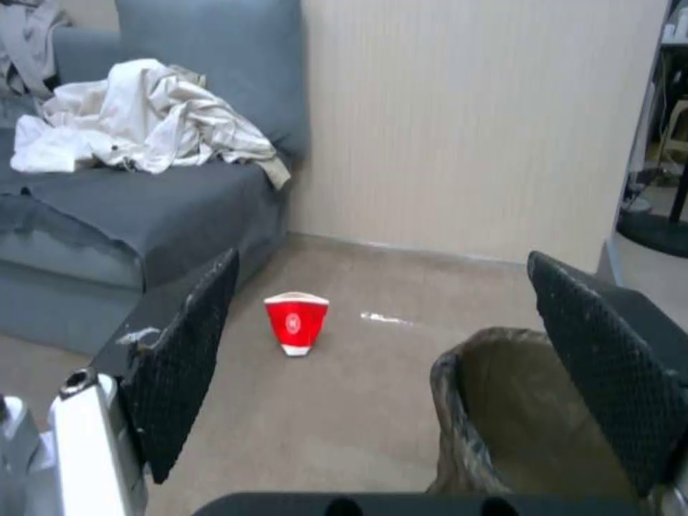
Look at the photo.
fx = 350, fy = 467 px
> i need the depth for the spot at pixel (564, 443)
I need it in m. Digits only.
0.456
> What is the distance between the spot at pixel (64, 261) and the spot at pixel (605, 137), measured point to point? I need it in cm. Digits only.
147.4
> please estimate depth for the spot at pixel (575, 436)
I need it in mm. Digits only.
446
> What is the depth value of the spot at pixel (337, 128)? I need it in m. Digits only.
1.264
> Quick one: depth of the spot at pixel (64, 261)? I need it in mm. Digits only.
674
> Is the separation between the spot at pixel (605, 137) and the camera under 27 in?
No.
